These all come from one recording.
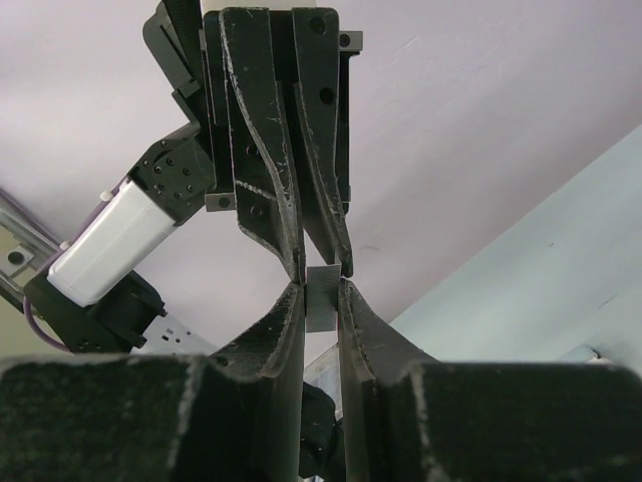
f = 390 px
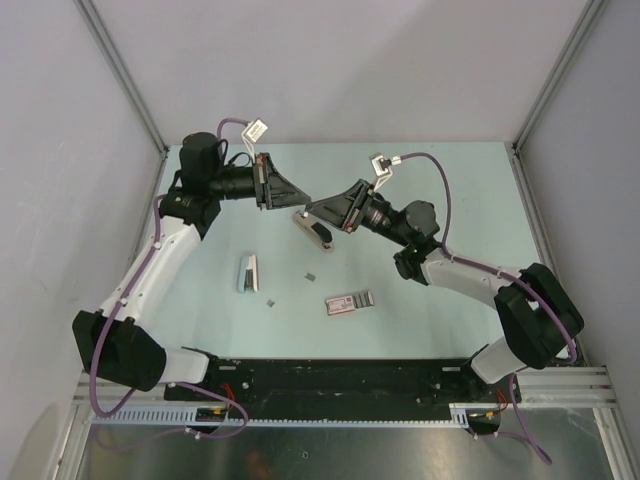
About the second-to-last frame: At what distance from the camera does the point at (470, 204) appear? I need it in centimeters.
69.6 centimetres
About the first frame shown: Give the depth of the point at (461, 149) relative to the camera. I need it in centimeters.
65.8 centimetres
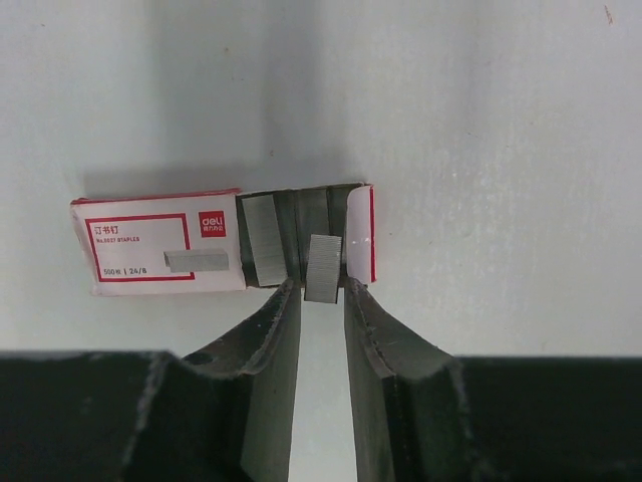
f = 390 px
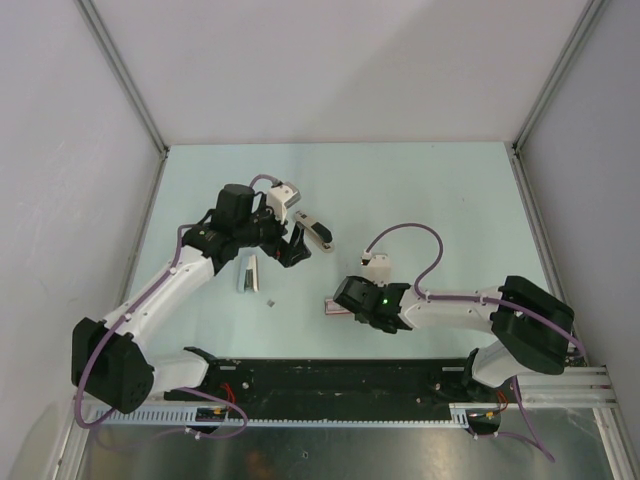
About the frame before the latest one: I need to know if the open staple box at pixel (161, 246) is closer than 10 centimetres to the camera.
no
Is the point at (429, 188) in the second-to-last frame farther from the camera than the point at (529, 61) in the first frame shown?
no
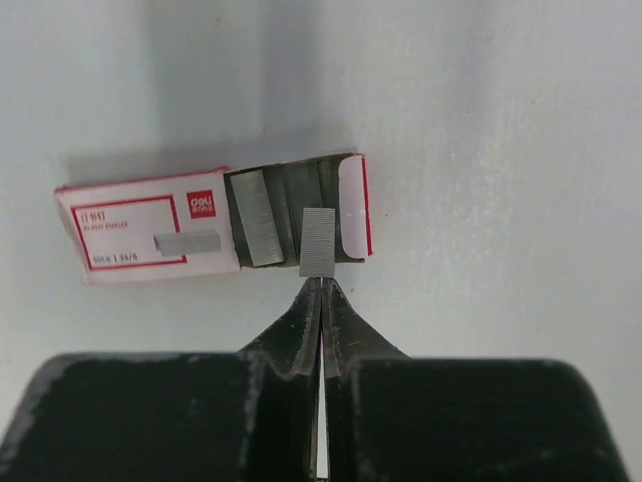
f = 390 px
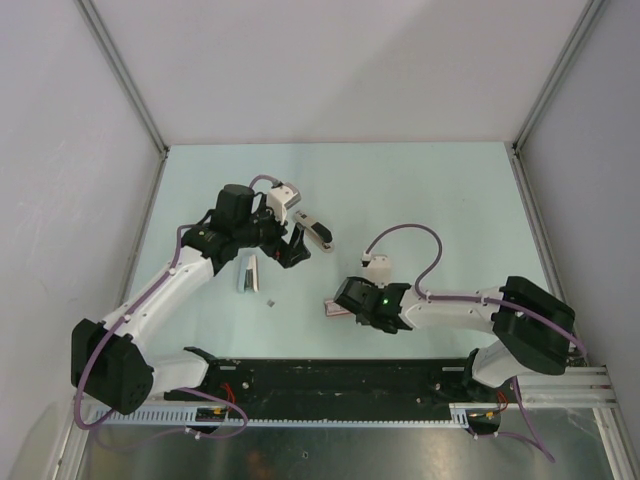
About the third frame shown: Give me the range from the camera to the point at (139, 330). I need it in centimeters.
17.8 centimetres
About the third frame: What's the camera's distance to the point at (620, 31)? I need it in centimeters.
13.2 centimetres
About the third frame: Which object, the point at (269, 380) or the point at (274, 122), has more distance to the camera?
the point at (274, 122)
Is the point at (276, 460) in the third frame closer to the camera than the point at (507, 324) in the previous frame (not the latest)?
yes
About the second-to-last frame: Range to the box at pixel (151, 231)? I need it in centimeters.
15.3 centimetres
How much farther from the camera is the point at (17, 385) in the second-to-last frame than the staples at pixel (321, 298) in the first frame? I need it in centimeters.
4.4 centimetres
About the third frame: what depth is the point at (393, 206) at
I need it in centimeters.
15.4 centimetres
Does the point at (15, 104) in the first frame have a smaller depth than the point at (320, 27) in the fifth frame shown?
no
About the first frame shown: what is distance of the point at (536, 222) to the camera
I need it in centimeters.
62.1 centimetres
